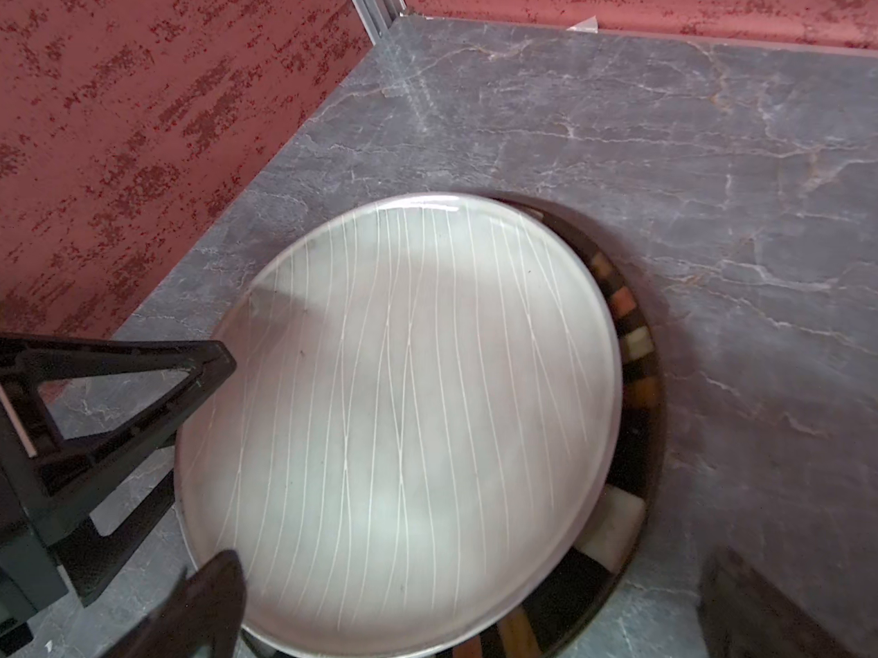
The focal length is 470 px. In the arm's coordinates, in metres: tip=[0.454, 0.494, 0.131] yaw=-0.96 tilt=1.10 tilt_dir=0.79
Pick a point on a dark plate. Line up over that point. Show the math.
Dark plate: pixel (635, 377)
Where the gripper would land: (548, 617)
Offset right in the image ≈ 0.044 m
Offset up in the image ≈ 0.078 m
Image right, in the arm's axes = (cos(yaw), sin(yaw)) = (cos(-0.96), sin(-0.96)) = (0.574, -0.819)
Image up, in the arm's axes = (-sin(yaw), cos(yaw)) = (0.819, 0.574)
Move = offset right · image right + offset up · image up = 0.044 · (0.574, -0.819) + 0.078 · (0.819, 0.574) = (0.089, 0.009) m
Goal = tip + move = (0.454, 0.494) + (0.089, 0.009) = (0.543, 0.503) m
Length of the move = √(0.089² + 0.009²) = 0.089 m
Lined up to begin with (within 0.02 m)? 0.089 ≥ 0.02, so no
